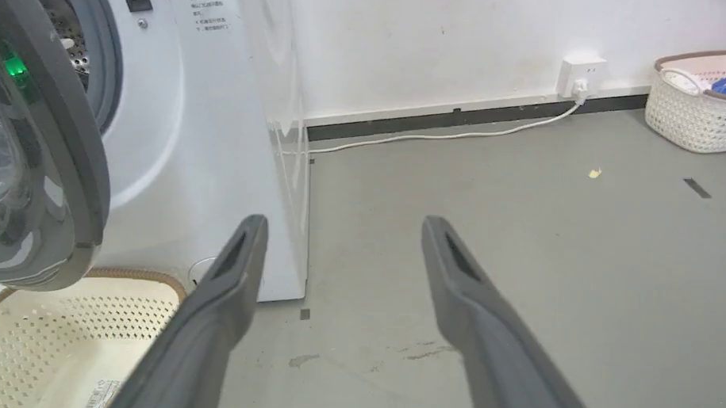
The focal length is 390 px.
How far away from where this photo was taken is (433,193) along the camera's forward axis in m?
0.871

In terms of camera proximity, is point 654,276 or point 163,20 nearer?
point 163,20

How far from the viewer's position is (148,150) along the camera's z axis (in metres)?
0.446

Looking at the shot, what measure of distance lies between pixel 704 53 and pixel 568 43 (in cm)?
34.8

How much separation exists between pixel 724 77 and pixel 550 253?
0.679 meters

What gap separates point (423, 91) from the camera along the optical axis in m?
1.005

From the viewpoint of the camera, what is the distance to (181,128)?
0.415m

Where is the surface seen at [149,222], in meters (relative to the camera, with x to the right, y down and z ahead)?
(-0.282, 0.024, 0.494)

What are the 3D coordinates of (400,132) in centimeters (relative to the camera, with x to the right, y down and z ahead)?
(9.9, -19.3, 106.5)

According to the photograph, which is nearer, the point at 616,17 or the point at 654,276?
the point at 654,276

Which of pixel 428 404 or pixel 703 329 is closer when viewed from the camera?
pixel 428 404

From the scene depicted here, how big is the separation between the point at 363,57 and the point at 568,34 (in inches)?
19.34

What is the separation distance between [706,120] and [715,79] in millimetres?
139

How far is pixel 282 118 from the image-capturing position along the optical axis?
53.8 cm

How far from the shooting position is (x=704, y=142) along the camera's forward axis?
90.7 cm

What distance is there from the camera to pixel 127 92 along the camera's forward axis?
0.402 meters

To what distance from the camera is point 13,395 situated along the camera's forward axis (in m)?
0.497
